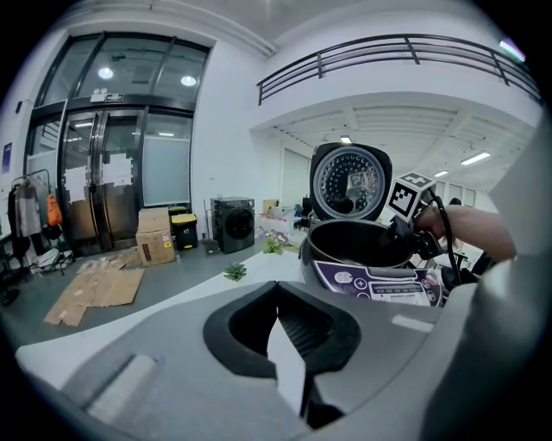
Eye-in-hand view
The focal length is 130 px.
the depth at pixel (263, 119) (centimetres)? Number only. 224.4
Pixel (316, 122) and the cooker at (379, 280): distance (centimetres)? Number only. 334.2
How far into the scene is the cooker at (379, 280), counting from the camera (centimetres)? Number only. 12.4
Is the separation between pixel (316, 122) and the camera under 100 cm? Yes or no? no
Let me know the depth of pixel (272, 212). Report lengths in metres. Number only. 3.393
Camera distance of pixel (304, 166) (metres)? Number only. 4.395
